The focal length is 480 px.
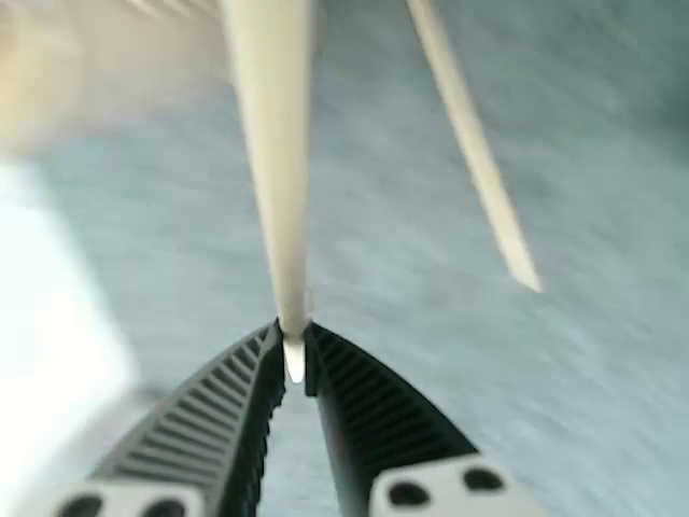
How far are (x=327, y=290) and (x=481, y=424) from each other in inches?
5.00

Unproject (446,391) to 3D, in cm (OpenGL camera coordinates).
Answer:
(6.5, -7.9, -30.3)

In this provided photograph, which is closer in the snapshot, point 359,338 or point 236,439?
point 236,439

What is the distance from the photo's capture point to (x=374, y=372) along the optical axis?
109 millimetres

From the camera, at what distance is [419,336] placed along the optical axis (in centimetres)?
29.9

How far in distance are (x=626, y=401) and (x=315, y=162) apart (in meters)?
0.215

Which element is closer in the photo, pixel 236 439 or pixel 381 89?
pixel 236 439

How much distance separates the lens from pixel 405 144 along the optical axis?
260 millimetres

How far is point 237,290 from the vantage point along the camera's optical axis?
1.250ft

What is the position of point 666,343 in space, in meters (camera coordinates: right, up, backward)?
(0.159, -0.038, -0.238)

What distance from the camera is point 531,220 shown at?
247 millimetres

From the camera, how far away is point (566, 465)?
28.5cm

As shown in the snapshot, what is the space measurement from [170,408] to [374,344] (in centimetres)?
23.2

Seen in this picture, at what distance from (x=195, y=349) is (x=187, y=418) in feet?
1.191

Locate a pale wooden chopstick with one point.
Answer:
[270, 162]

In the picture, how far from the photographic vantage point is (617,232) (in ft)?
0.757

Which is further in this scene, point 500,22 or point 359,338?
point 359,338

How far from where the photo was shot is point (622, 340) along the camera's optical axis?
0.247m
